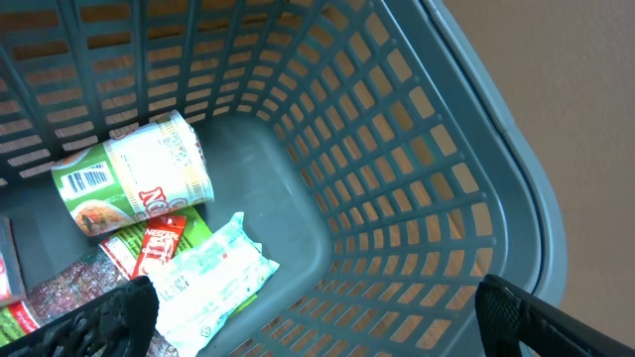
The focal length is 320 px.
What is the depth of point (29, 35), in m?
0.175
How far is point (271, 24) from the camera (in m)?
0.276
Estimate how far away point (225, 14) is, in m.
0.239
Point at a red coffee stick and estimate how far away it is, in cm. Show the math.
Position in the image: (166, 226)
Edges: (142, 242), (175, 251)
Apparent span = sqrt((175 - 142)^2 + (251 - 242)^2) = 34 px
Real span ≈ 3.0 cm
Distance = focal length * real span / apparent span = 320 * 3.0 / 34 = 28.2 cm
